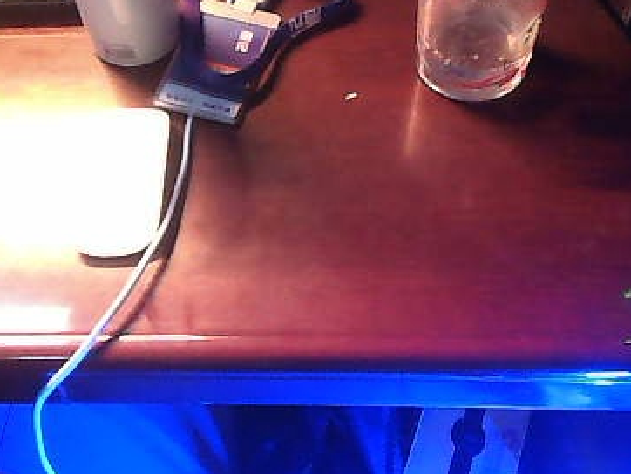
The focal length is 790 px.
- Is the spot at pixel (309, 413) farther from the camera than the spot at pixel (359, 246), or is it the other way around?
- The spot at pixel (309, 413)
- Is it the case that the spot at pixel (483, 319) lies farther from the camera than the spot at pixel (305, 70)? Reply YES or NO.
- NO
- Quick one: depth of the spot at pixel (290, 72) in meters? A rough figure will do.
- 0.53 metres
- Find the distance between the spot at pixel (483, 319) and the spot at pixel (359, 246). (Unit: meters) A rough figure will do.
- 0.08 metres
